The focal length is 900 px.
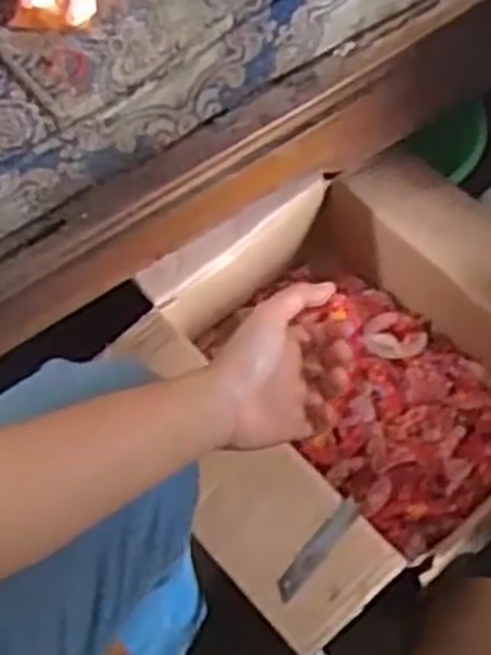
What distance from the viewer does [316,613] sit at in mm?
741

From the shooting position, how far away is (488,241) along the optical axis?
3.024 feet

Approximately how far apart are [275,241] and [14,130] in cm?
33.6

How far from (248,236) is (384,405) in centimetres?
21.9

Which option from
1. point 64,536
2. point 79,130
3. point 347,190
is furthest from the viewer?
point 347,190

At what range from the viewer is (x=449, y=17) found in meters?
0.831

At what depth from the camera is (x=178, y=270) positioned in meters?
0.877

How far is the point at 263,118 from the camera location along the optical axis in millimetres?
762

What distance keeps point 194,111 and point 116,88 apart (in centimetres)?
6.8

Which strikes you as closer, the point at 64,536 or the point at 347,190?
the point at 64,536

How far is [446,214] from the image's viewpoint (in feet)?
3.076

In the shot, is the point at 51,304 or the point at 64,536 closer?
the point at 64,536

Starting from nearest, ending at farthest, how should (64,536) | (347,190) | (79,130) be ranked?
(64,536) → (79,130) → (347,190)

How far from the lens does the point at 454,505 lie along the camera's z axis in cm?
87.7

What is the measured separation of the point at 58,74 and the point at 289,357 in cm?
34.4

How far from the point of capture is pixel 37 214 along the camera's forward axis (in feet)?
2.360

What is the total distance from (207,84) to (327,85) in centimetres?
11.1

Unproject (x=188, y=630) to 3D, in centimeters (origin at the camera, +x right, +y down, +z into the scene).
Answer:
(-5.1, 26.8, 79.4)

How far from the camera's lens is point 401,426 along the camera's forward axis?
0.890m

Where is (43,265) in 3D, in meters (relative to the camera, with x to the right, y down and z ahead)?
(-0.163, -0.050, 0.717)

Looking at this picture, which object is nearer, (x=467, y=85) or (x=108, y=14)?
(x=108, y=14)

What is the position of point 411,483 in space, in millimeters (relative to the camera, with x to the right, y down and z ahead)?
(160, 151, 877)

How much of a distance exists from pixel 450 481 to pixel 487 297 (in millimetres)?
184
